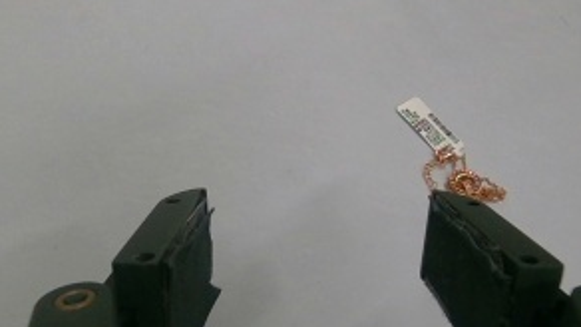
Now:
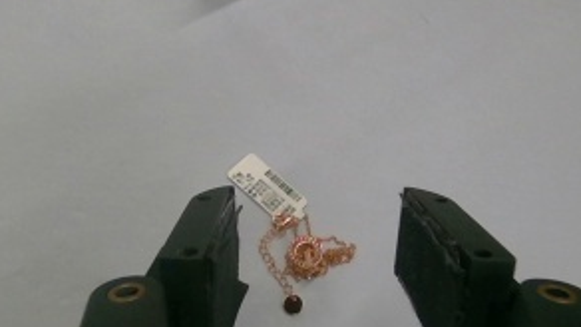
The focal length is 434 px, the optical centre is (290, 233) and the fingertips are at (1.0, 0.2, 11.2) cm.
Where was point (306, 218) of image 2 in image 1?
[463, 158]
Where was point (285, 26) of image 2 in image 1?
[445, 5]
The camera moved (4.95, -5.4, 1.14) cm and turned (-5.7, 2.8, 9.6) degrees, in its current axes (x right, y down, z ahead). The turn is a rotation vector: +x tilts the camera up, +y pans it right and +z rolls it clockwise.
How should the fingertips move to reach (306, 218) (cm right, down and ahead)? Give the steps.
In image 1: (463, 158)
Lens distortion: small
Corrected for the turn = (463, 158) rotated by (5.7, -2.8, -9.6) degrees = (424, 88)
Disparity in y = 88 - 218 = -130 px
Pixels from centre = 88 - 233 = -145 px
Depth = (focal length · move down - pixels from centre · move ahead) / disparity = (434 · (-5.4) - (-145) · 1.14) / (-130) = (-2343.6 - (-165.3)) / (-130) = -2178.3 / (-130) = 16.8 cm
Right of the camera = (x - centre x) · depth / focal length = (306 - 290) · 16.8 / 434 = 0.6 cm
Down from the camera = (y - centre y) · depth / focal length = (218 - 233) · 16.8 / 434 = -0.6 cm
From the fingertips = (right, down, depth) - fingertips = (0.6, -0.6, 16.8) - (1.0, 0.2, 11.2) = (-0.4, -0.8, 5.6) cm
Between the fingers? no
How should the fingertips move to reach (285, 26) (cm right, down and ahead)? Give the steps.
In image 1: (445, 5)
Lens distortion: small
Corrected for the turn = (445, 5) rotated by (5.7, -2.8, -9.6) degrees = (385, -72)
Disparity in x = 385 - 285 = 100 px
Pixels from centre = 385 - 290 = 95 px
Depth = (focal length · move right - pixels from centre · move ahead) / disparity = (434 · 4.95 - 95 · 1.14) / 100 = (2148.3 - 108.3) / 100 = 2040 / 100 = 20.4 cm
Right of the camera = (x - centre x) · depth / focal length = (285 - 290) · 20.4 / 434 = -0.2 cm
Down from the camera = (y - centre y) · depth / focal length = (26 - 233) · 20.4 / 434 = -9.7 cm
From the fingertips = (right, down, depth) - fingertips = (-0.2, -9.7, 20.4) - (1.0, 0.2, 11.2) = (-1.2, -9.9, 9.2) cm
Between the fingers? no
